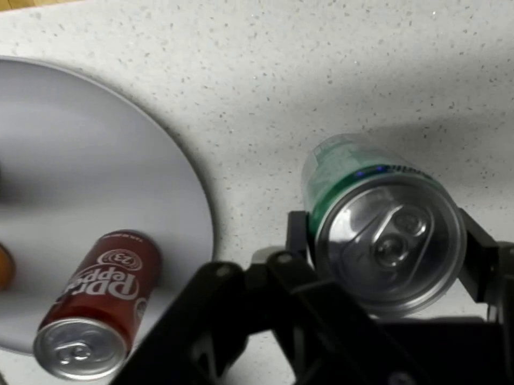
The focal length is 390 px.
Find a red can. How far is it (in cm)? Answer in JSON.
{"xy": [88, 327], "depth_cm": 24.1}
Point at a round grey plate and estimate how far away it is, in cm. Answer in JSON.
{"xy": [98, 178], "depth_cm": 31.0}
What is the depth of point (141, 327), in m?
0.361
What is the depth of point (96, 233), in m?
0.328
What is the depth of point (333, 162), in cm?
17.5
